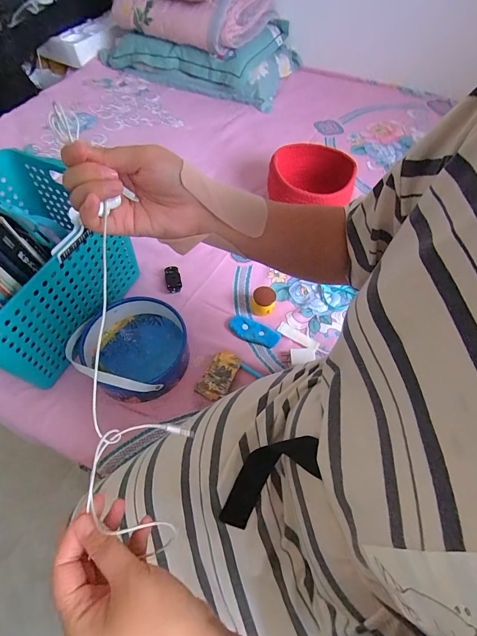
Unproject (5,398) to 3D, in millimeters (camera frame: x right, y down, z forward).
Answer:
(-403, 140, 566)

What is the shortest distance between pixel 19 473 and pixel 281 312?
97.7 cm

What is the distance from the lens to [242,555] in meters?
0.387

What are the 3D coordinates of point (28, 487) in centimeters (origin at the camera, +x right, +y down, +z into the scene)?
(-64.9, 52.5, 100.8)

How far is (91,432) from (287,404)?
34.1cm

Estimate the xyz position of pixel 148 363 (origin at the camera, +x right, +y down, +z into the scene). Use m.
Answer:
(-0.165, 0.084, 0.601)

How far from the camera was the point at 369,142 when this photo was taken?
1.004 m

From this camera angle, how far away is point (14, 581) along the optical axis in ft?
2.864

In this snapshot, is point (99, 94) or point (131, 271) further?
point (99, 94)

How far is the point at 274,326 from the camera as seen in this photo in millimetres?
652

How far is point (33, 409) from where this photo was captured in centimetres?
56.2

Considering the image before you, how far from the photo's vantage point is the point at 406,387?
0.241 metres

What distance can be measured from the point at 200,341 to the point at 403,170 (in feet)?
1.498

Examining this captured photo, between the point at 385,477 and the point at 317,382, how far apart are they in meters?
0.160

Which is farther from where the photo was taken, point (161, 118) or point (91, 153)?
point (161, 118)

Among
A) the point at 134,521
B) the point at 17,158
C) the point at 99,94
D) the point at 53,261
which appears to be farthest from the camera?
the point at 99,94

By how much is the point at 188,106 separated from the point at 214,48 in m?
0.185

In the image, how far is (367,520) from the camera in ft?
0.795

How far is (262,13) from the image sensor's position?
1087mm

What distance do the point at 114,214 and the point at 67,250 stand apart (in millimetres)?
232

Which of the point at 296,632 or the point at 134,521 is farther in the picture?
the point at 134,521

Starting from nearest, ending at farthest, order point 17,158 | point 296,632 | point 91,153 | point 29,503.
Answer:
point 91,153 < point 296,632 < point 17,158 < point 29,503

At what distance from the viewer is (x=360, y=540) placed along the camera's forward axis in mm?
246
